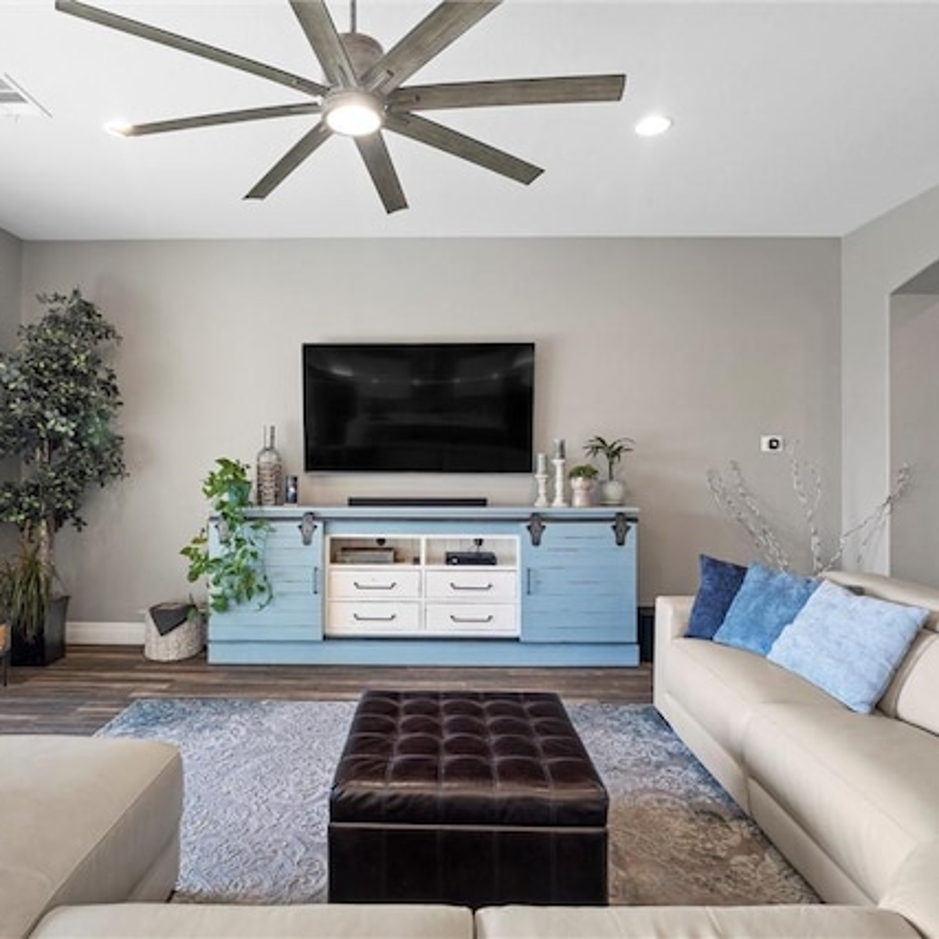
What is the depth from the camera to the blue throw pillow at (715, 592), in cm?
274.0
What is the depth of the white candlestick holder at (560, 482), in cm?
395.3
